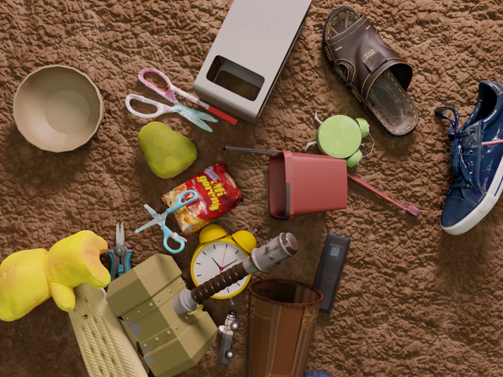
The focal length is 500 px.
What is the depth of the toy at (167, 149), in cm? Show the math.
Edges: (150, 122), (180, 173)
Real size across the view ~ 10.7 cm
Size in the image = sqrt((180 - 150)**2 + (173 - 122)**2) = 59 px
Distance from the camera = focal length * real size / size in the image = 500 * 10.7 / 59 = 90.7 cm
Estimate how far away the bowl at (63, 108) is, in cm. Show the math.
Edges: (12, 108), (103, 108)
Real size across the view ~ 16.2 cm
Size in the image = 103 - 12 = 91 px
Distance from the camera = focal length * real size / size in the image = 500 * 16.2 / 91 = 89.0 cm
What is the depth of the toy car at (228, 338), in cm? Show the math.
Edges: (231, 311), (222, 364)
Real size across the view ~ 9.8 cm
Size in the image = sqrt((231 - 222)**2 + (364 - 311)**2) = 54 px
Distance from the camera = focal length * real size / size in the image = 500 * 9.8 / 54 = 90.7 cm
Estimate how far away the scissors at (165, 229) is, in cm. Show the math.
Edges: (189, 189), (171, 253)
Real size across the view ~ 11.4 cm
Size in the image = sqrt((189 - 171)**2 + (253 - 189)**2) = 66 px
Distance from the camera = focal length * real size / size in the image = 500 * 11.4 / 66 = 86.4 cm
